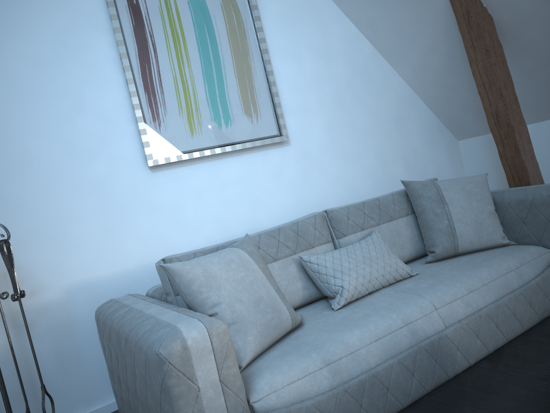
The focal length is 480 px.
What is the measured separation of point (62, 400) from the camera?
2.41 metres

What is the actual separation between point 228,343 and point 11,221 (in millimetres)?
1478

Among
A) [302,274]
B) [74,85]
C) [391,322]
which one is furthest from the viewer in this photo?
[74,85]

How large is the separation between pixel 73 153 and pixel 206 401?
163cm

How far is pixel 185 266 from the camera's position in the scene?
186 cm

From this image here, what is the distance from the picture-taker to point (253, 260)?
2053 mm

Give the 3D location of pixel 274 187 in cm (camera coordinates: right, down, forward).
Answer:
(0, -12, 313)

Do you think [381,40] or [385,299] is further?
[381,40]

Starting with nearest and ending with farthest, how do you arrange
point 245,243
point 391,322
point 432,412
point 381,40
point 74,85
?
point 432,412, point 391,322, point 245,243, point 74,85, point 381,40

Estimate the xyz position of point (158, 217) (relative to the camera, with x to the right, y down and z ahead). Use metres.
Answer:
(-0.67, 0.06, 2.72)

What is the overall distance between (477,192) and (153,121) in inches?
74.3

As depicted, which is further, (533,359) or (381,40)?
(381,40)

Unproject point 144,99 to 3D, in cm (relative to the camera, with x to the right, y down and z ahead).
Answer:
(-74, -61, 270)

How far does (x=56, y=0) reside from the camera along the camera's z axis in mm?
2535

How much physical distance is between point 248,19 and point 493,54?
1.55m

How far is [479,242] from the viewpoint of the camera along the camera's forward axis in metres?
2.60

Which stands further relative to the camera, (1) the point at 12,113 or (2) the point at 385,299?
(1) the point at 12,113

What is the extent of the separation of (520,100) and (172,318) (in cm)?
299

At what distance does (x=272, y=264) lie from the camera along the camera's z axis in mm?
2305

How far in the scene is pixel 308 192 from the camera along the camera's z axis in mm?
3263

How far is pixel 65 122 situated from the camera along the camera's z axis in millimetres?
2509

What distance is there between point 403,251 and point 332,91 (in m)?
1.35

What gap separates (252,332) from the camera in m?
1.82
